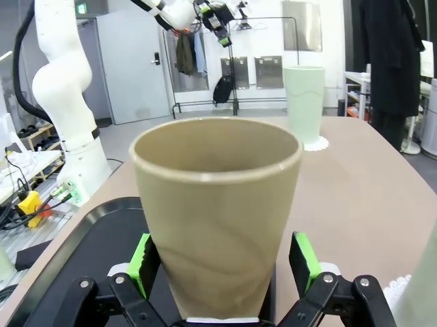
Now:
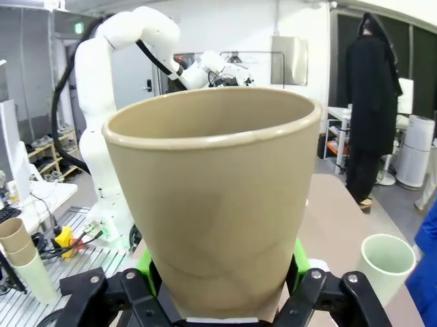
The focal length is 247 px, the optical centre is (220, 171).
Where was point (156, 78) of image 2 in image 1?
[163, 49]
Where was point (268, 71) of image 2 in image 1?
[280, 37]
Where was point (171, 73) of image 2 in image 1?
[150, 8]
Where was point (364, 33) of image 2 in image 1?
out of view
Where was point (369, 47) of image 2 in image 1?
[383, 1]
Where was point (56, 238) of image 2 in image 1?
[20, 204]
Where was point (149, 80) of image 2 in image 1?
[156, 52]
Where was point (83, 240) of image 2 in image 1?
[49, 205]
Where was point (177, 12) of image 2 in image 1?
out of view
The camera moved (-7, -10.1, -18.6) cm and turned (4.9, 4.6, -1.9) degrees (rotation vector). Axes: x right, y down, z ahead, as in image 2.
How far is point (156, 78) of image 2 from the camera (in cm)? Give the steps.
In image 1: (163, 49)
Lens distortion: too large to triangulate
Estimated depth ≈ 370.5 cm
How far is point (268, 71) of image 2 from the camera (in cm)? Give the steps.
In image 1: (280, 37)
Lens distortion: too large to triangulate
Estimated depth ≈ 363.6 cm
